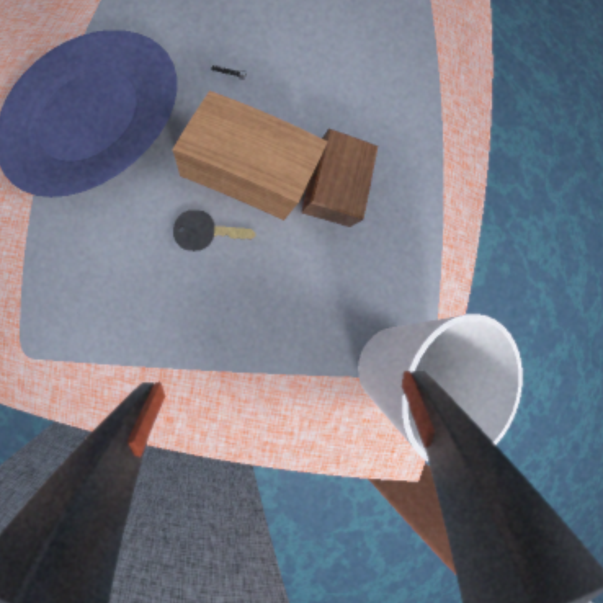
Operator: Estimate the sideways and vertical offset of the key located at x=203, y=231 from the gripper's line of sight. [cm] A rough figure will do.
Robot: 5 cm to the left, 3 cm up.
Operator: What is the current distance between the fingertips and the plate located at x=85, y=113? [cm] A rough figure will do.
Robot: Around 24 cm.
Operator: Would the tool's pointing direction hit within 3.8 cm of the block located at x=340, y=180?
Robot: No.
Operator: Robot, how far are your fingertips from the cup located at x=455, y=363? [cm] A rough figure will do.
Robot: Around 16 cm.
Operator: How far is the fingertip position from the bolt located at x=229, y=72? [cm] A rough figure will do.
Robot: Around 23 cm.
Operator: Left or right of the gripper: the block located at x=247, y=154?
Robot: Left.
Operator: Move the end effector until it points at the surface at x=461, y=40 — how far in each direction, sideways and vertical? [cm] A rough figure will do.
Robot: 17 cm to the right, 22 cm up.
